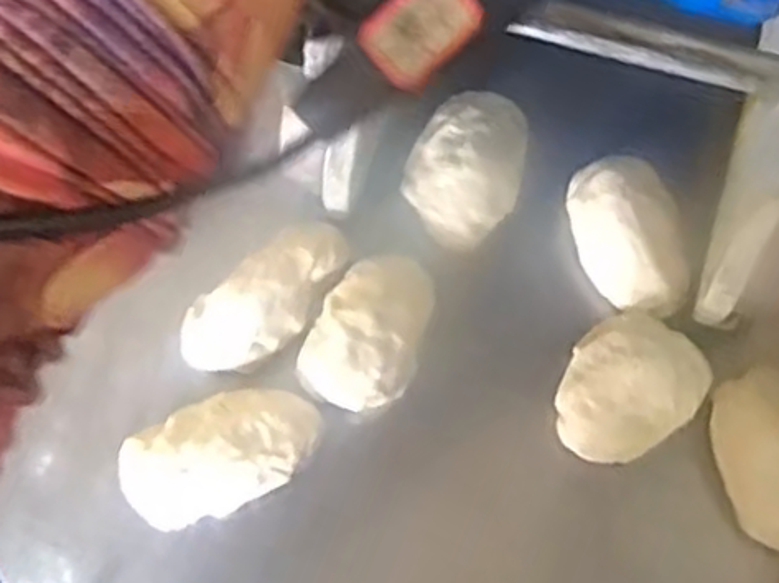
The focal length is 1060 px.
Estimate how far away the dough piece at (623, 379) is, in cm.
57.2
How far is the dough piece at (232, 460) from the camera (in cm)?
58.0
